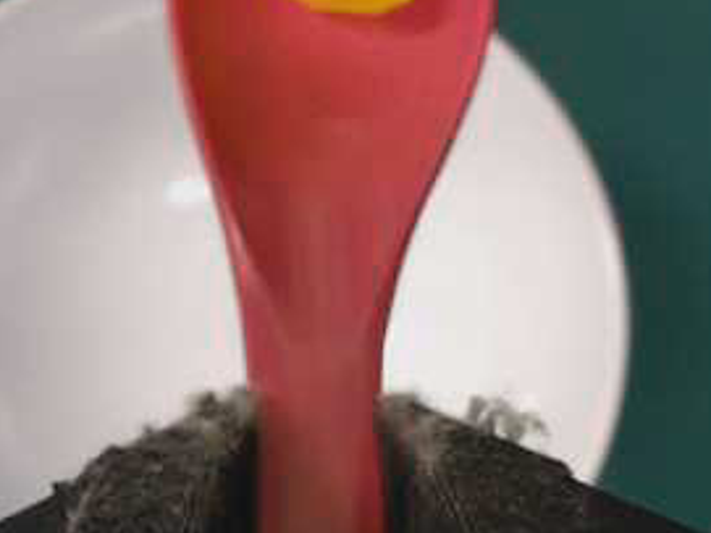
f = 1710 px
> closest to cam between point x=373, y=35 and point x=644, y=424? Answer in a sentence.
Point x=373, y=35 is closer.
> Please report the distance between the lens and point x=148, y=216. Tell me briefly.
Somewhere near 394 mm.
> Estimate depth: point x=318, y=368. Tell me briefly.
Roughly 164 mm.
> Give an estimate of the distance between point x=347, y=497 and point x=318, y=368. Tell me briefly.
Approximately 13 mm.
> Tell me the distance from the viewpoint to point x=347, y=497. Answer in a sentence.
It's roughly 158 mm from the lens.
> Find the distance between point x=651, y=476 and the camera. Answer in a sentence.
The depth is 398 mm.
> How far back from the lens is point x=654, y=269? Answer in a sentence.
The camera is 413 mm from point x=654, y=269.
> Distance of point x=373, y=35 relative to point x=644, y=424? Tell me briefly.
About 241 mm, straight-line.
